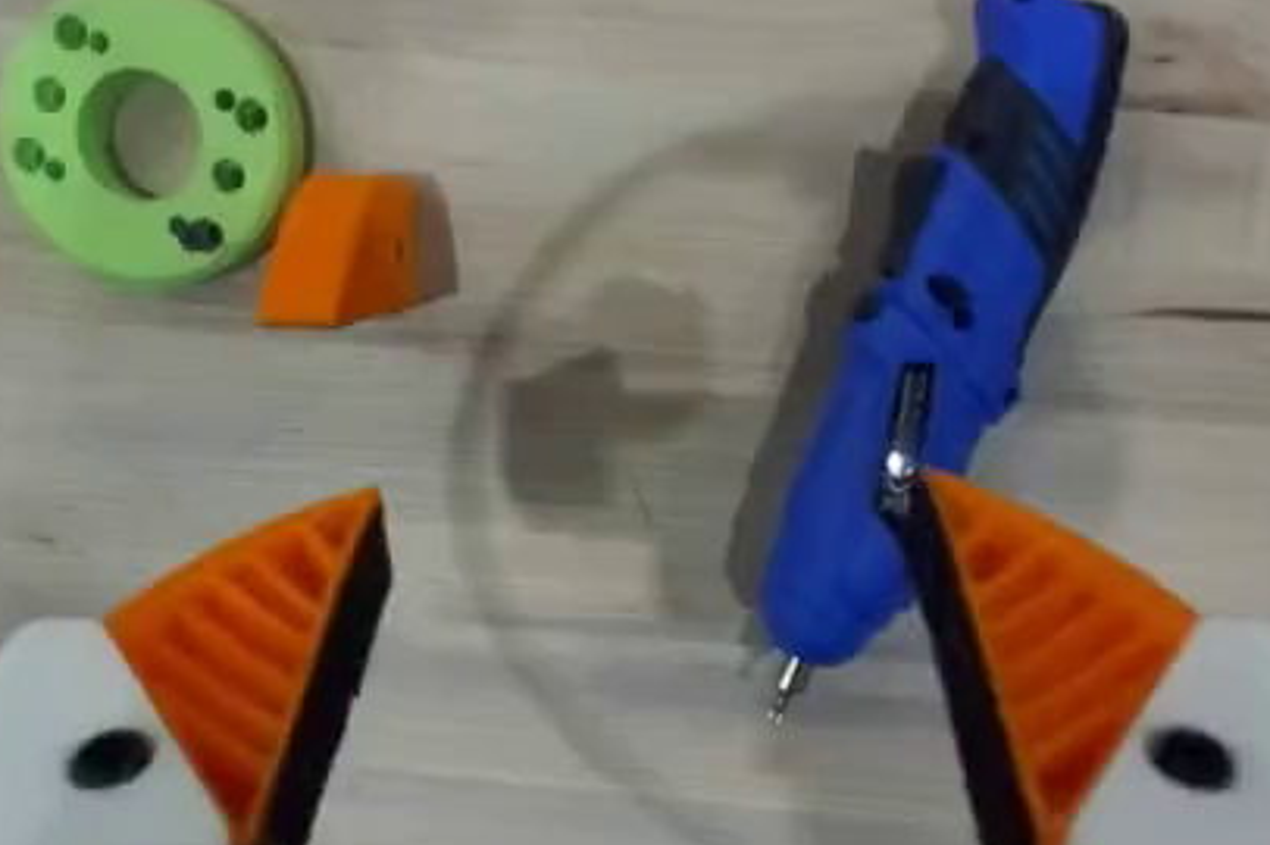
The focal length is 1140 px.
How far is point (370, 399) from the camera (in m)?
0.38
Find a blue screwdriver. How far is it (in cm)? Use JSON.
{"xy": [990, 208], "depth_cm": 31.8}
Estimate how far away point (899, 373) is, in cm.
32.3
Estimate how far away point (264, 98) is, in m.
0.34
